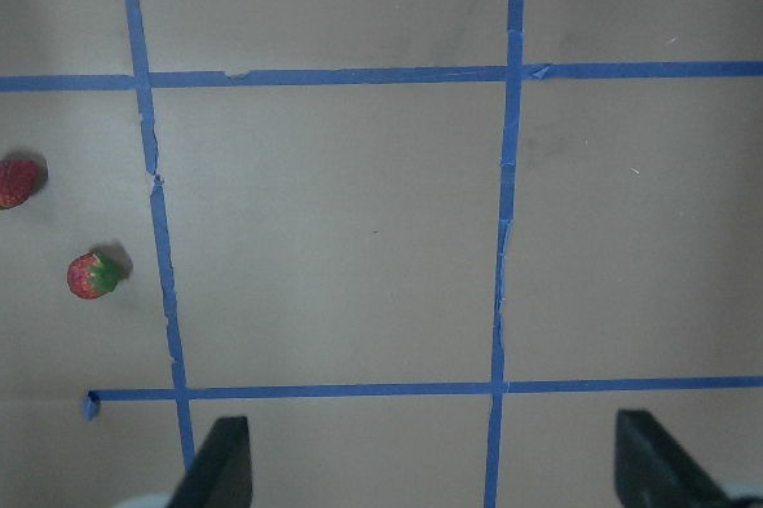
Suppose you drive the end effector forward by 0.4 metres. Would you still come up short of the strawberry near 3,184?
no
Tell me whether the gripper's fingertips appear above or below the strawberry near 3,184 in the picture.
The gripper's fingertips appear below the strawberry near 3,184 in the picture.
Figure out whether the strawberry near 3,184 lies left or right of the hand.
Hmm, left.
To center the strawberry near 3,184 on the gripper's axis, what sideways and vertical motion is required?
You'd move 0.258 metres to the left and 0.051 metres up.
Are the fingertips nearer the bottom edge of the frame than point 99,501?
No.
